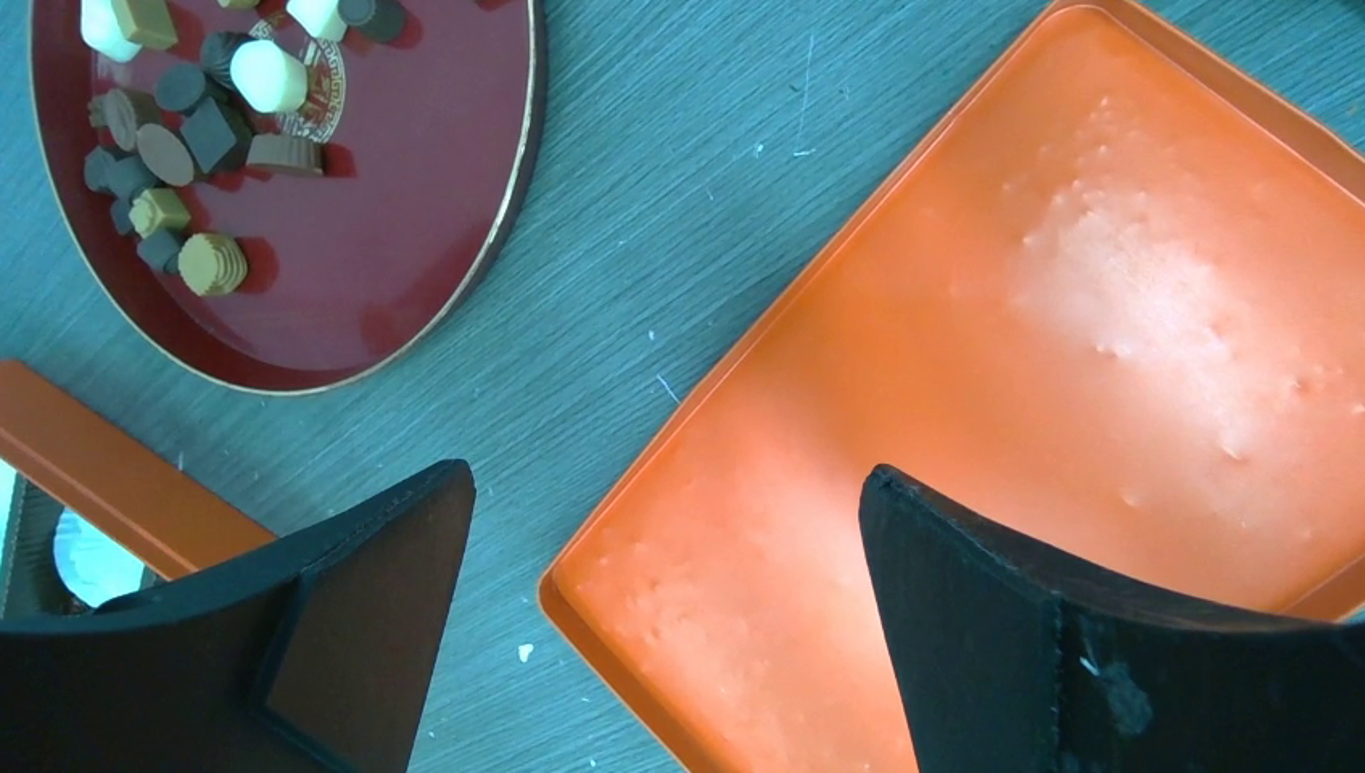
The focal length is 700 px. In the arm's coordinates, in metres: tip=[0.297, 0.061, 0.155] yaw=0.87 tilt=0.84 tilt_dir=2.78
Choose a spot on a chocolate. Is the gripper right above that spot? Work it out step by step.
Chocolate: at (287, 153)
Going straight down, the gripper lands at: (788, 407)
Gap right in the image ~ -0.226 m
Gap up in the image ~ 0.113 m
Image right, in the arm's axes = (cos(yaw), sin(yaw)) = (cos(0.87), sin(0.87)) = (0.645, 0.764)
Image up, in the arm's axes = (-sin(yaw), cos(yaw)) = (-0.764, 0.645)
Move = gap right * image right + gap up * image up = -0.226 * (0.645, 0.764) + 0.113 * (-0.764, 0.645) = (-0.232, -0.100) m
New position = tip + move = (0.297, 0.061) + (-0.232, -0.100) = (0.065, -0.039) m
Distance to move = sqrt((-0.232)**2 + (-0.100)**2) = 0.253 m
Lined up (within 0.02 m)? 0.253 >= 0.02, so no
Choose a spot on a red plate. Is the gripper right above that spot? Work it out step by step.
Red plate: at (372, 242)
Going straight down, the gripper lands at: (788, 407)
Gap right in the image ~ -0.200 m
Gap up in the image ~ 0.074 m
Image right, in the arm's axes = (cos(yaw), sin(yaw)) = (cos(0.87), sin(0.87)) = (0.645, 0.764)
Image up, in the arm's axes = (-sin(yaw), cos(yaw)) = (-0.764, 0.645)
Move = gap right * image right + gap up * image up = -0.200 * (0.645, 0.764) + 0.074 * (-0.764, 0.645) = (-0.186, -0.105) m
New position = tip + move = (0.297, 0.061) + (-0.186, -0.105) = (0.111, -0.044) m
Distance to move = sqrt((-0.186)**2 + (-0.105)**2) = 0.214 m
Lined up (within 0.02 m)? 0.214 >= 0.02, so no
